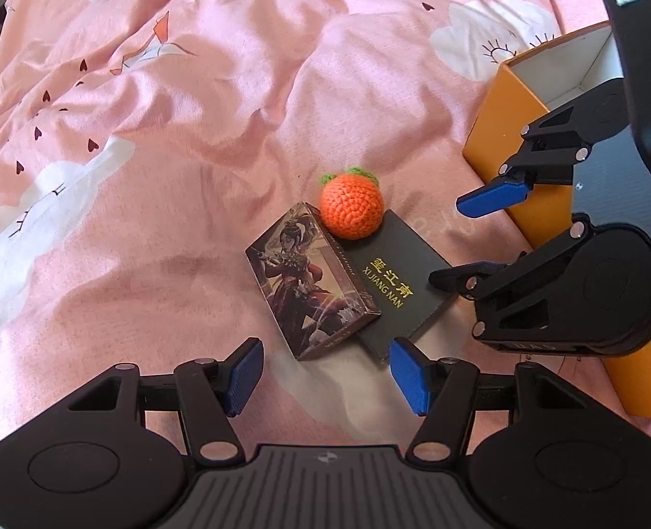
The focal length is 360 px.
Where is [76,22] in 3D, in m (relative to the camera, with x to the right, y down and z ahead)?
(-0.365, -0.353, 0.345)

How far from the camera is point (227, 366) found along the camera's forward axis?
0.111 metres

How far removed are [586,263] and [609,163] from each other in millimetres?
46

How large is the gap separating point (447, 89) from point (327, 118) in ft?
0.365

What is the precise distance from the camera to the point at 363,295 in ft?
0.698

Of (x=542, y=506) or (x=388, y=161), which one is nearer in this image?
(x=542, y=506)

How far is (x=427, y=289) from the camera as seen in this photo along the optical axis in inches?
8.72

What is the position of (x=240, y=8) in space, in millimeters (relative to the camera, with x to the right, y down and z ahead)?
(-92, -275, 313)

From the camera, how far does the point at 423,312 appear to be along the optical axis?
0.219 meters

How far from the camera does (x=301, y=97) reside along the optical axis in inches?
10.84

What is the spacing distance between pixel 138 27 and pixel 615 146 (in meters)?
0.490

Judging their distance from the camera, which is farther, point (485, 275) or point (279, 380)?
point (279, 380)

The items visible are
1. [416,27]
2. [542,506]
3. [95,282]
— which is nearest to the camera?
[542,506]

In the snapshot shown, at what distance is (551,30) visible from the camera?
11.93 inches

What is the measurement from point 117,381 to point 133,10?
1.558 feet

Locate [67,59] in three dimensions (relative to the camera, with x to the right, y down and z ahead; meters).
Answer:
(-0.333, -0.262, 0.320)

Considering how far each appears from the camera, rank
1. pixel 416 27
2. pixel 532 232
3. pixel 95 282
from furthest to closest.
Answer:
pixel 416 27
pixel 532 232
pixel 95 282

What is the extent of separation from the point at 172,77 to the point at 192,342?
0.765 ft

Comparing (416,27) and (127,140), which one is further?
(416,27)

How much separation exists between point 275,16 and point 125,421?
1.271 ft

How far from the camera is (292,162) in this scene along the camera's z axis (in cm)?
26.6

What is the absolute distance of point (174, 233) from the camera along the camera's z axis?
202mm

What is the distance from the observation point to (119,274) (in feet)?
0.554
